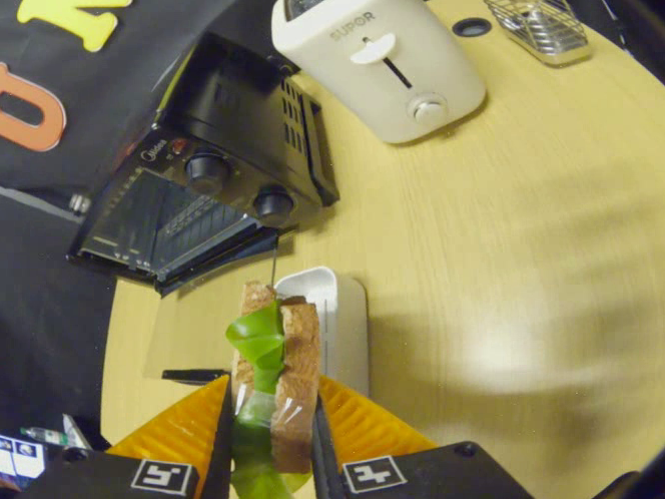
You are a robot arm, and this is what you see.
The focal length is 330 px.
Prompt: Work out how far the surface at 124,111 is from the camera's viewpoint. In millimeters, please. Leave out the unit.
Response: 589

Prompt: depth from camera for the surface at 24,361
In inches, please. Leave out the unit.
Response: 26.4

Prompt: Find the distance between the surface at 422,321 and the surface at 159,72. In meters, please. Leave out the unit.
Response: 0.703

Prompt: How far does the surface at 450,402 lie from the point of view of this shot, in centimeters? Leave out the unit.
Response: 18.8

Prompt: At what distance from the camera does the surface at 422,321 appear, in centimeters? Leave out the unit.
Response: 23.0

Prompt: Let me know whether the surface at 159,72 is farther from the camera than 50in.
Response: No.

